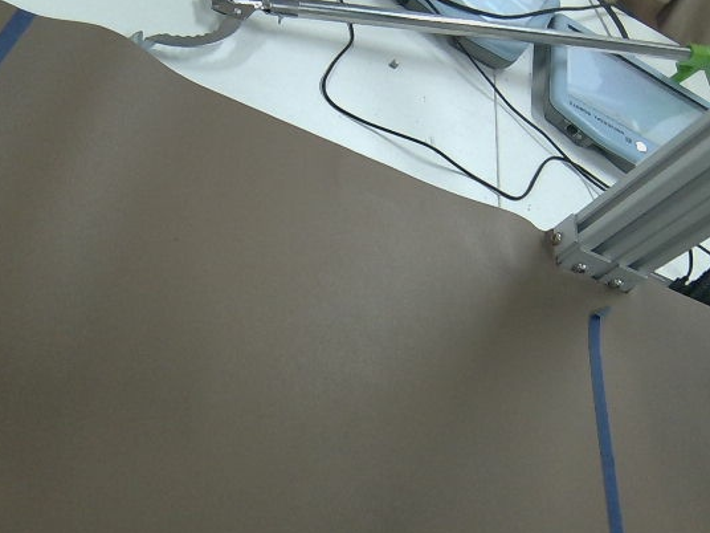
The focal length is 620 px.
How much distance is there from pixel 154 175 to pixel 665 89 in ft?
2.59

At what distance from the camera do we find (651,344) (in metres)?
0.45

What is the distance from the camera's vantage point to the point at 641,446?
0.39m

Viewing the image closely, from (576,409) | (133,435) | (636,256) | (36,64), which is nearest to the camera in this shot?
(133,435)

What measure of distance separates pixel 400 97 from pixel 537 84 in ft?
0.76

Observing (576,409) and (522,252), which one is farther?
(522,252)

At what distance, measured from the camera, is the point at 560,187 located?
691mm

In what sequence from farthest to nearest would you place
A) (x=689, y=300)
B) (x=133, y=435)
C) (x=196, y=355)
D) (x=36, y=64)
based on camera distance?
1. (x=689, y=300)
2. (x=36, y=64)
3. (x=196, y=355)
4. (x=133, y=435)

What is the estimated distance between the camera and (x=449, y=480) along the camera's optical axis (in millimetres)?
317

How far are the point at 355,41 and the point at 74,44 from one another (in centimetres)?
36.6

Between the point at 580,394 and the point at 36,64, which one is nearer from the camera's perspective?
the point at 36,64

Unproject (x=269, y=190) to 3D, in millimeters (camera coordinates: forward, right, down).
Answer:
(361, -50, -45)

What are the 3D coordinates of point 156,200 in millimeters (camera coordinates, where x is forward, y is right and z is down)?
(322, -105, -35)

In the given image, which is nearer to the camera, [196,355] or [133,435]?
[133,435]

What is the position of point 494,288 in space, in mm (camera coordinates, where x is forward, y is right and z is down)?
(405, 91, 14)

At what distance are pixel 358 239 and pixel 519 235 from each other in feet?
0.44

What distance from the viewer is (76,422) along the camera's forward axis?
251 millimetres

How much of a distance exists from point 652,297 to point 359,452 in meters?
0.29

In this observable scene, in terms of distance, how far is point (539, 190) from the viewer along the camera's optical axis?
2.198ft

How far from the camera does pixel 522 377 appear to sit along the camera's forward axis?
1.233 feet

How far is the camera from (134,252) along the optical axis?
11.88 inches

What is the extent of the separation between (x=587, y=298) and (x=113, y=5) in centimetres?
44.5

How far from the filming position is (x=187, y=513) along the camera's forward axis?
252 mm
